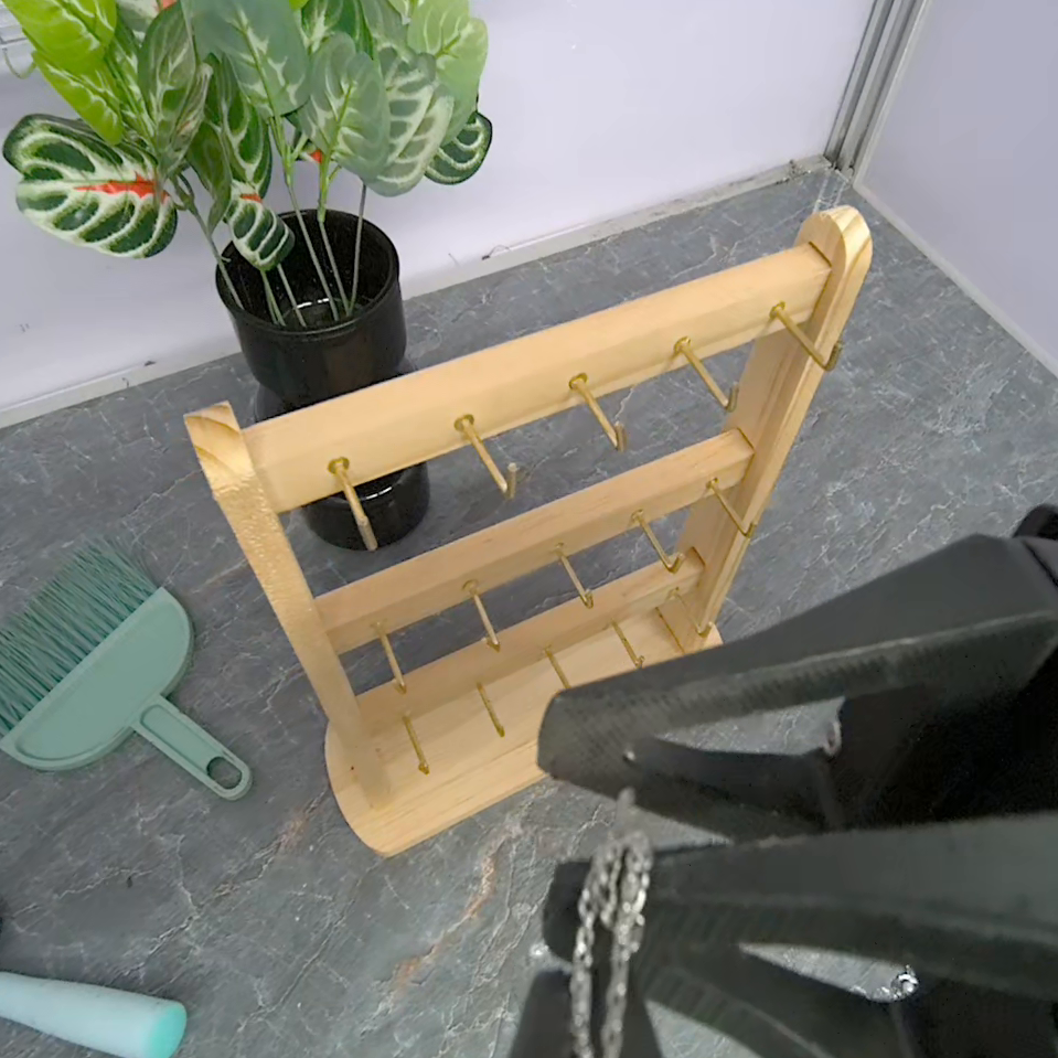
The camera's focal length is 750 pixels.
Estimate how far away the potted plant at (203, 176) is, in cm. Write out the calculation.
Physical size ≈ 21.6 cm
Endpoints: (18, 185), (478, 165)
Apparent size = √((478 − 18)² + (185 − 165)²) = 460 px
Depth = focal length × physical size / apparent size = 750 × 21.6 / 460 = 35.2 cm
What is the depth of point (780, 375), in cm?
30.6
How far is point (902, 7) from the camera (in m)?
0.704
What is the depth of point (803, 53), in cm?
71.2
